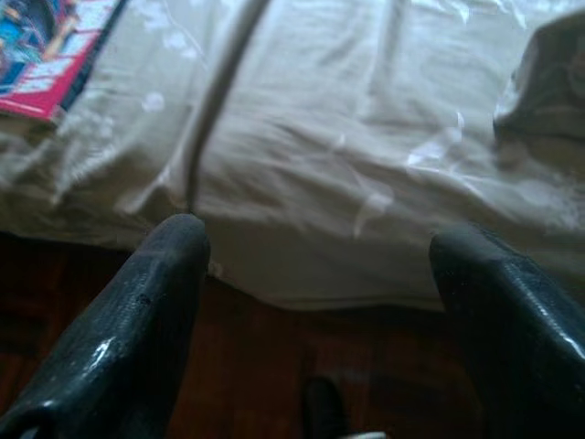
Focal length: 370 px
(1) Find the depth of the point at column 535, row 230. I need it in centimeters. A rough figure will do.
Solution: About 28 centimeters
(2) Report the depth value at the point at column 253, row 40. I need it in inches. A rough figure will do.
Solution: About 13 inches
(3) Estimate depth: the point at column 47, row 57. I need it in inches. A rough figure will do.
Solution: About 13 inches
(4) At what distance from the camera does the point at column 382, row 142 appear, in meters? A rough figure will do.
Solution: About 0.30 meters
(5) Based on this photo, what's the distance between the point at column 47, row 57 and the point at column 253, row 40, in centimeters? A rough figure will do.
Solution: About 19 centimeters
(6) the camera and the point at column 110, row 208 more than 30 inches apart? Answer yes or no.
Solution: No
